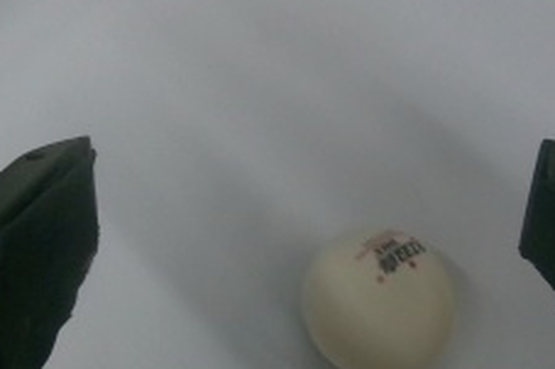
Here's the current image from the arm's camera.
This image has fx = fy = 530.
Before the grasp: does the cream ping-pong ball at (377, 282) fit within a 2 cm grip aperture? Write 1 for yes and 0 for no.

0

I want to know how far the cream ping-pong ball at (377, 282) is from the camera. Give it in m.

0.128

